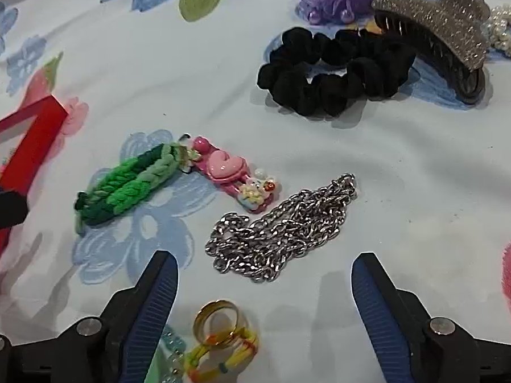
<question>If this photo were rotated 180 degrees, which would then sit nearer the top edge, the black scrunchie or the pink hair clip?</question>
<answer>the pink hair clip</answer>
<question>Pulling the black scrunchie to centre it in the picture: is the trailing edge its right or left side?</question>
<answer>right</answer>
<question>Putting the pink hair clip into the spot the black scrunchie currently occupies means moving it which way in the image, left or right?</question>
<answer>right</answer>
